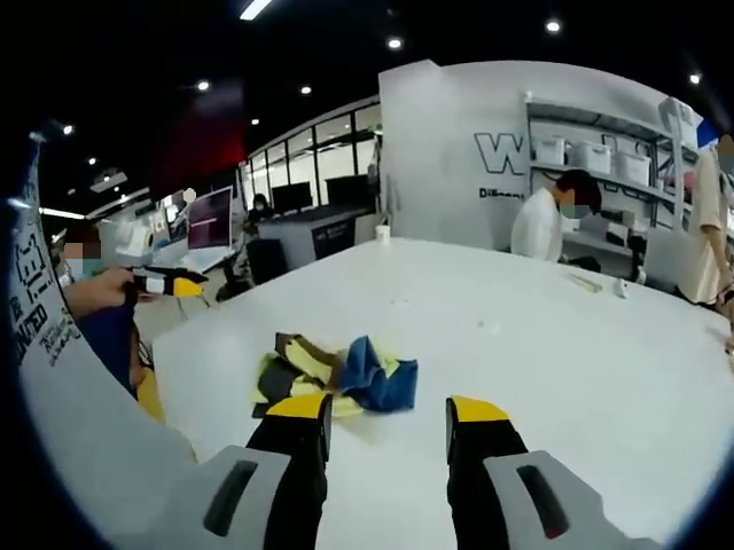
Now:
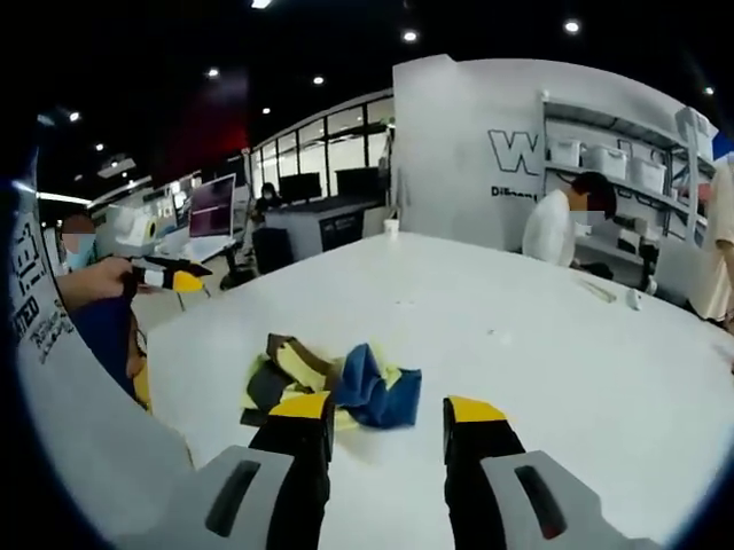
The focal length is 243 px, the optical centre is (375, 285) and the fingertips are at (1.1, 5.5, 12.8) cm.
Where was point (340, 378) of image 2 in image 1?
[344, 366]
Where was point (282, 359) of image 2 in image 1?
[290, 354]
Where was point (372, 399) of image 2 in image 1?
[373, 385]
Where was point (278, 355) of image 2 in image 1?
[286, 351]
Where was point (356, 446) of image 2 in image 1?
[358, 429]
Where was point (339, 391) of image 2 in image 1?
[344, 376]
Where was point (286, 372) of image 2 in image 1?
[294, 366]
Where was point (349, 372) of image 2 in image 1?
[352, 360]
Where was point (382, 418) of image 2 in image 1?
[383, 403]
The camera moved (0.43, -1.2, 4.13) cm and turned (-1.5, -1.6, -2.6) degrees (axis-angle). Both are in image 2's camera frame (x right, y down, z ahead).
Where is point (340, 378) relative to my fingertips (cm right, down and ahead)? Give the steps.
Match in image 1: (344, 366)
Lens distortion: too large to triangulate
Estimated depth ~ 25.9 cm
Right of the camera ~ -4.0 cm
Down from the camera ~ 10.5 cm
Offset = (right, down, depth) - fingertips = (-4.0, 10.5, 25.9) - (1.1, 5.5, 12.8) = (-5.1, 5.0, 13.1) cm
Between the fingers? no
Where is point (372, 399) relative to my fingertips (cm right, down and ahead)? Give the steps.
Match in image 1: (373, 385)
Lens distortion: too large to triangulate
Estimated depth ~ 28.8 cm
Right of the camera ~ -0.5 cm
Down from the camera ~ 14.6 cm
Offset = (right, down, depth) - fingertips = (-0.5, 14.6, 28.8) - (1.1, 5.5, 12.8) = (-1.6, 9.1, 16.0) cm
Between the fingers? no
